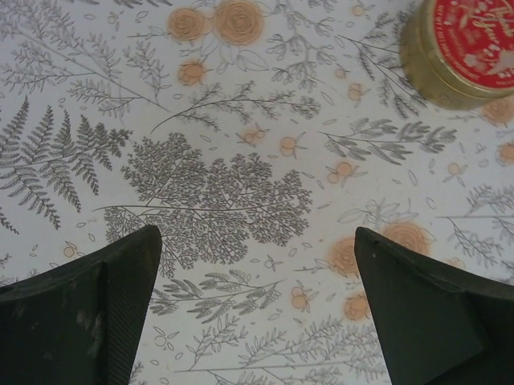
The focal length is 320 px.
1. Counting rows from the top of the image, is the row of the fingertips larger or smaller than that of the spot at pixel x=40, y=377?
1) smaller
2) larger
1
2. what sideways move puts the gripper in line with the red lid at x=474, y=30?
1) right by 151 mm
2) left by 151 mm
1
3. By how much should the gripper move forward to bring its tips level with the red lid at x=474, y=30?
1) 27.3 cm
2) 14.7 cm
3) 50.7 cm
2
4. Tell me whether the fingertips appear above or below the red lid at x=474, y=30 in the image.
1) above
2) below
2
